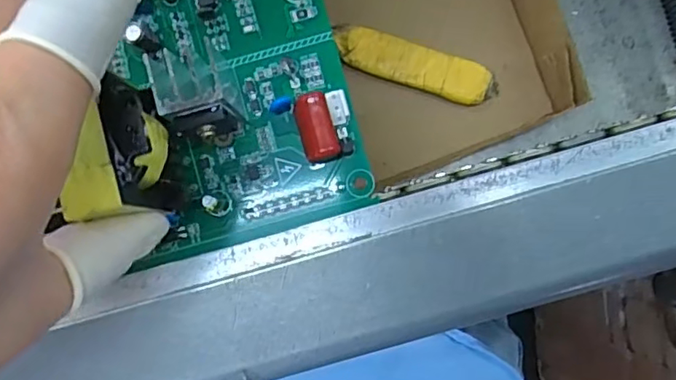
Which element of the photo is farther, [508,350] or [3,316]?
[508,350]

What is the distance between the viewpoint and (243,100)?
0.20 m

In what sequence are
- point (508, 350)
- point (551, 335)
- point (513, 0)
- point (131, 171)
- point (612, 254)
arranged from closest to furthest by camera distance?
point (131, 171) → point (612, 254) → point (513, 0) → point (508, 350) → point (551, 335)

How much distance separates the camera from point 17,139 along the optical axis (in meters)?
0.10

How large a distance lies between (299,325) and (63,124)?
0.342ft

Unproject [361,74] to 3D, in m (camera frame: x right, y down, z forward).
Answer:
(0.013, -0.061, 0.300)

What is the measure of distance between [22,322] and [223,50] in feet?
0.37

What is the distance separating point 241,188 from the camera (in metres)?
0.20

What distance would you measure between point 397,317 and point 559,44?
0.555 ft

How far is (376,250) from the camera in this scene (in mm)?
190

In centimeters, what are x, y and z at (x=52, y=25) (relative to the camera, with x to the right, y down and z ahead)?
(-5.7, -3.3, 11.4)

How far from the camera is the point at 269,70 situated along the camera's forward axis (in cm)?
20.5

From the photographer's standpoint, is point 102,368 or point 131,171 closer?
point 131,171

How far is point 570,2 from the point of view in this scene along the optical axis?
0.30 meters

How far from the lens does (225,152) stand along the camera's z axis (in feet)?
0.67

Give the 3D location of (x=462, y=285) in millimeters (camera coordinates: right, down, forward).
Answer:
(41, 32, 188)

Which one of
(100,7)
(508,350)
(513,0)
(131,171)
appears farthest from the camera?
(508,350)

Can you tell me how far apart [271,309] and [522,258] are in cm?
8.5

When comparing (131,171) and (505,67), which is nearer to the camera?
(131,171)

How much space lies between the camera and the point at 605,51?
303 millimetres

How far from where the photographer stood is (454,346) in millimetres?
353

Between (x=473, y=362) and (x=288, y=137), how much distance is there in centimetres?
22.0

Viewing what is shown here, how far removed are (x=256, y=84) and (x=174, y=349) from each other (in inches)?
3.77
